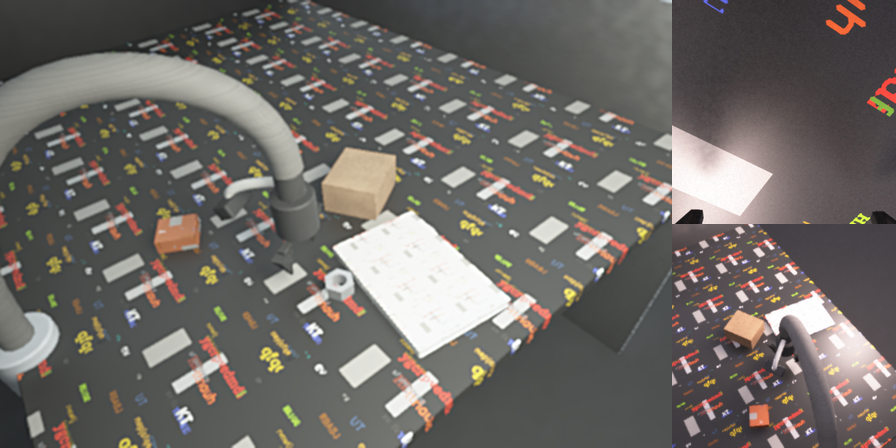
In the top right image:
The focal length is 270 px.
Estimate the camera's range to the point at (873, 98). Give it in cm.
That's 10.6 centimeters.
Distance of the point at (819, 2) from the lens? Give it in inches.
Estimated at 3.5 inches.
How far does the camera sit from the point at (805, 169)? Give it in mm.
Around 120 millimeters.
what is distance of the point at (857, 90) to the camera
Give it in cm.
About 10.4 centimeters from the camera.
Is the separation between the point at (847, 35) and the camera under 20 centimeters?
yep
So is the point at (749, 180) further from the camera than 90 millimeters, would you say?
yep
